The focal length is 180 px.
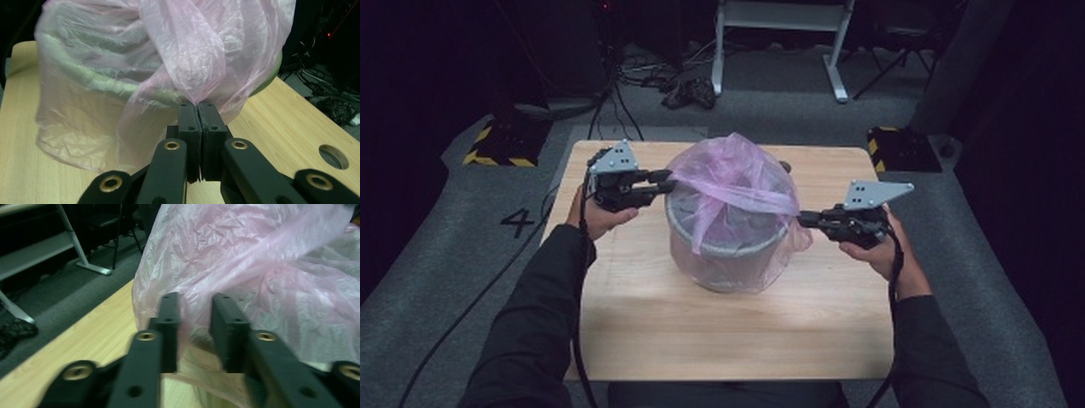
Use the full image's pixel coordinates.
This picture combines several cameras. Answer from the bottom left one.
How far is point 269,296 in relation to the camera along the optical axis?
108 mm

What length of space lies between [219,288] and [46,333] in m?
1.544

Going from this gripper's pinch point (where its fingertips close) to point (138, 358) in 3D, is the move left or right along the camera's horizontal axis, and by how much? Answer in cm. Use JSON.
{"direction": "left", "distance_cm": 2.3}

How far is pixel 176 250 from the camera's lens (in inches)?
5.23

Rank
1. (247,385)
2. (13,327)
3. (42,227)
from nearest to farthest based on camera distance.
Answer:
(247,385) < (13,327) < (42,227)

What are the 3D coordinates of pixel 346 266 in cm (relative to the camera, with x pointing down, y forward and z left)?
(-2.7, 12.6, -11.5)

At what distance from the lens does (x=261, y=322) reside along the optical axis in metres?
0.104

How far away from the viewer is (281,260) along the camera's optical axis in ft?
0.418

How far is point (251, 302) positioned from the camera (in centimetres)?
10.8

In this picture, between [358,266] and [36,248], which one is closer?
[358,266]

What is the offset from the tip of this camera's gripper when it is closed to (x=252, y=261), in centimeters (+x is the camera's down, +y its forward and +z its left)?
(-3.7, 0.7, -3.8)

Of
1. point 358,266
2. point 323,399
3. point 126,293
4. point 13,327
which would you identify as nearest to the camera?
point 323,399

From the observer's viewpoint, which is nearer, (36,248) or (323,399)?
(323,399)

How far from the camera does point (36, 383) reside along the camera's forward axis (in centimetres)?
30.9

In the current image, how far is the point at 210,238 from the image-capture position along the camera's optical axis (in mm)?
138

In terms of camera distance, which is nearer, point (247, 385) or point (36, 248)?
point (247, 385)

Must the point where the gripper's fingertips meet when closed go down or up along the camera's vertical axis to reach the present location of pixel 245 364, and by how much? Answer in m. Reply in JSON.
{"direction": "down", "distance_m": 0.017}

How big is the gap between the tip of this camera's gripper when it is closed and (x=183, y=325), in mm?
15

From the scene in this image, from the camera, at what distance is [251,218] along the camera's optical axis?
15.4 centimetres

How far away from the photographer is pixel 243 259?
12.2cm

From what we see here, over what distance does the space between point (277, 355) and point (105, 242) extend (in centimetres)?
245.6

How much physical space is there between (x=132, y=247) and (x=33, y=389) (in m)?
2.165

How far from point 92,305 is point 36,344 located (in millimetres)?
454

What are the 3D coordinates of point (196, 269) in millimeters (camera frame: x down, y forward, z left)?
(-24, 122, -11)

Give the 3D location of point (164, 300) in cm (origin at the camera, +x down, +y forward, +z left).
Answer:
(-0.3, 9.8, 0.8)

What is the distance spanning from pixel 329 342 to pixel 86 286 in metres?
1.862
